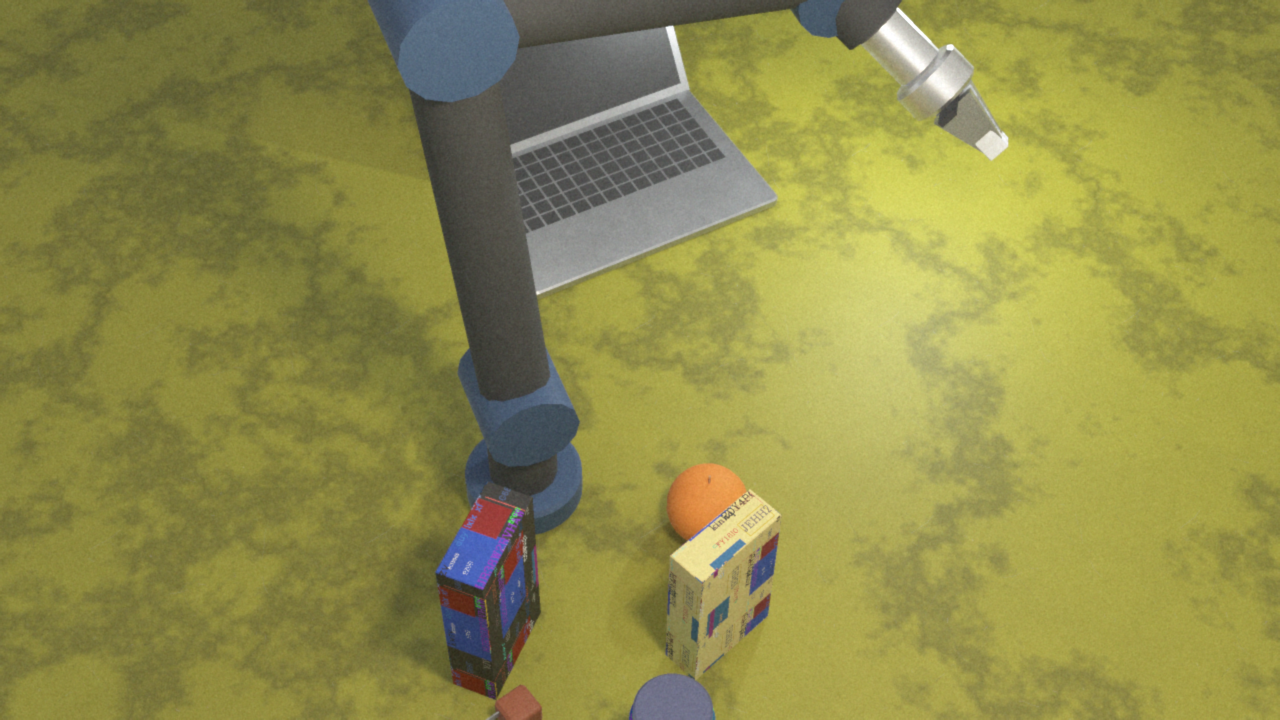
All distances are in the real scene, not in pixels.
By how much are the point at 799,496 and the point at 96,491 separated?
2.217 ft

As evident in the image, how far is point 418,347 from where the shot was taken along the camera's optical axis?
170.4 centimetres

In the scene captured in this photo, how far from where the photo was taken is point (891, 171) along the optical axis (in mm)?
1875

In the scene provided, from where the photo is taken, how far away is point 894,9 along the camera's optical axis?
141.9 cm

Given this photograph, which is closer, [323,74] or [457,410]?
[457,410]

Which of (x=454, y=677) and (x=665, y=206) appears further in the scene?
(x=665, y=206)

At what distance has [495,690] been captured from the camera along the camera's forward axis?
143.7 centimetres

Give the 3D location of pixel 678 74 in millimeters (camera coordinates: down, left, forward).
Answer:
(-334, -45, 1932)

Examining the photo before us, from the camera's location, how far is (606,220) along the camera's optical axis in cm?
180.5

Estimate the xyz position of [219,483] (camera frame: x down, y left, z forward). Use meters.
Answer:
(0.119, 0.406, 1.594)

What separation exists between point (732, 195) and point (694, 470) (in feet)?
1.37

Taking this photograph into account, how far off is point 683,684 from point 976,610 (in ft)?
1.06

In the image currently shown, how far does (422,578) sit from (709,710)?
337mm

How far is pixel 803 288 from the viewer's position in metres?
1.76

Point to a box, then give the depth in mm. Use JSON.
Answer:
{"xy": [490, 589], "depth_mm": 1327}

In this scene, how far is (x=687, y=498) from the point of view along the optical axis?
1.51 m

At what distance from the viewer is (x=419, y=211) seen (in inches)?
71.95

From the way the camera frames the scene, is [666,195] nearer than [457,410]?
No
